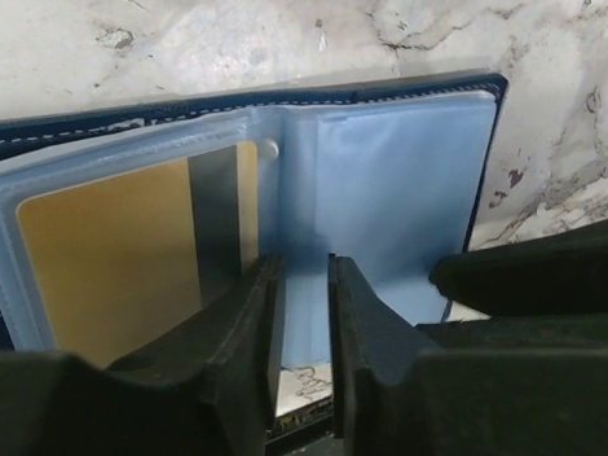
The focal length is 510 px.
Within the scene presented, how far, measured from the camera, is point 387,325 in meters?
0.092

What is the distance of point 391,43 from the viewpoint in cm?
13.9

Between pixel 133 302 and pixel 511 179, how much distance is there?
0.152m

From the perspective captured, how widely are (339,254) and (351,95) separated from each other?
0.156 feet

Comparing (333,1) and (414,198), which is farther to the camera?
(414,198)

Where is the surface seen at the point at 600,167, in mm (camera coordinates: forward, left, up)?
(233, -142, 29)

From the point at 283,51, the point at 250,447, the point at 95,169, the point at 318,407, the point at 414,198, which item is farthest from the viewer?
the point at 318,407

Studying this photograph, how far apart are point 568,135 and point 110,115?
18.1 centimetres

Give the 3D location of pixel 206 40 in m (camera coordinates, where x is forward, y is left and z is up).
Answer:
(0.115, 0.022, 0.043)

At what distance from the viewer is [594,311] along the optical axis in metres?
0.157

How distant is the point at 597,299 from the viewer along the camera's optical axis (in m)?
0.155

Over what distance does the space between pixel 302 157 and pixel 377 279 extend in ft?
0.187

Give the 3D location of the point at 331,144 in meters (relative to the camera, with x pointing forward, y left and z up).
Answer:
(0.132, -0.007, 0.022)

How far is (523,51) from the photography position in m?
0.166

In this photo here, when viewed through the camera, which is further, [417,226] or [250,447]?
[417,226]

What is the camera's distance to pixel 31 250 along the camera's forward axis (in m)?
0.105

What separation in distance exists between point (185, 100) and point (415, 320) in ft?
0.385

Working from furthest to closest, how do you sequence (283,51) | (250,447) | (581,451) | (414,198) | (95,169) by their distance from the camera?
1. (414,198)
2. (283,51)
3. (95,169)
4. (250,447)
5. (581,451)

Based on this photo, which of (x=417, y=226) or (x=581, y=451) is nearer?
(x=581, y=451)

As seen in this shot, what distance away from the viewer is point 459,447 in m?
0.030

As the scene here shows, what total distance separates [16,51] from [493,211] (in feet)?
0.574

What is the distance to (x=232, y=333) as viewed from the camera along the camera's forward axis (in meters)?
0.089

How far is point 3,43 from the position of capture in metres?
0.098
